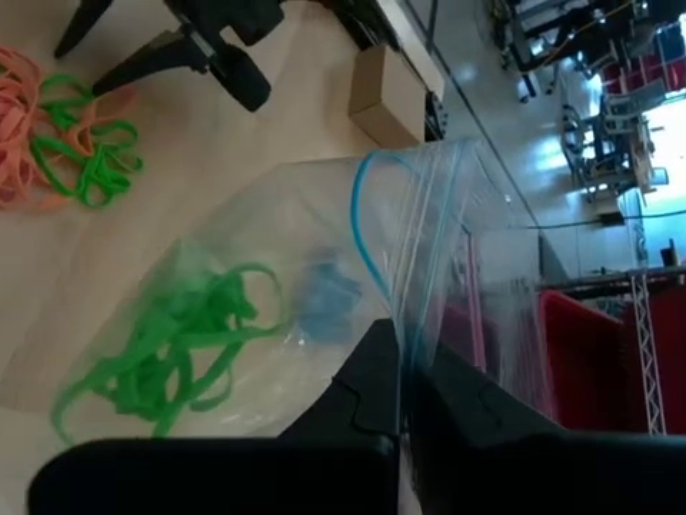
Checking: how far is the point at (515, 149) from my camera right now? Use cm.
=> 415.5 cm from the camera.
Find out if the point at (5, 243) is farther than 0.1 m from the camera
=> yes
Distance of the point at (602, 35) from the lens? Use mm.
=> Its depth is about 4267 mm.
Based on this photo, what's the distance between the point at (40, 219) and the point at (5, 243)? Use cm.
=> My estimate is 2.6 cm.
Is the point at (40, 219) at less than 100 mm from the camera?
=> no
